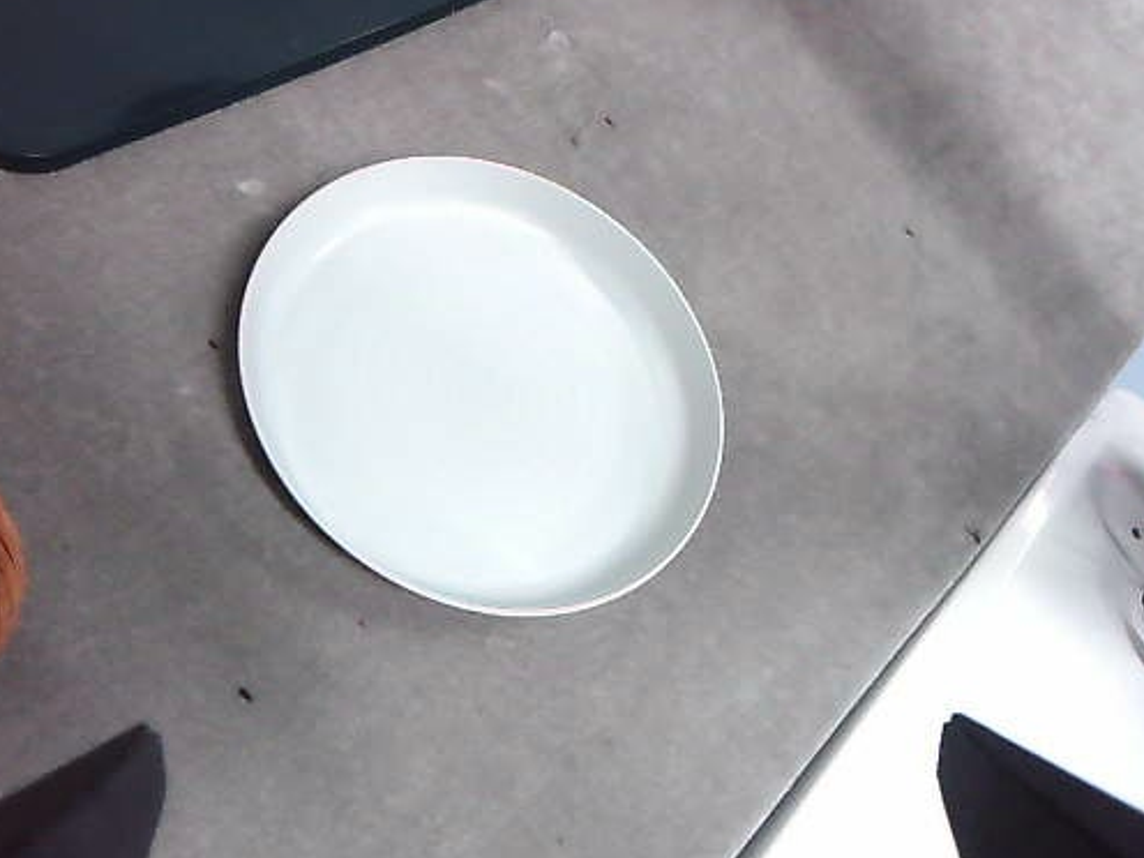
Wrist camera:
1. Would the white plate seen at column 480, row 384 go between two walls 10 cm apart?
no
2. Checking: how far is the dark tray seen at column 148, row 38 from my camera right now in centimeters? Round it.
40 cm
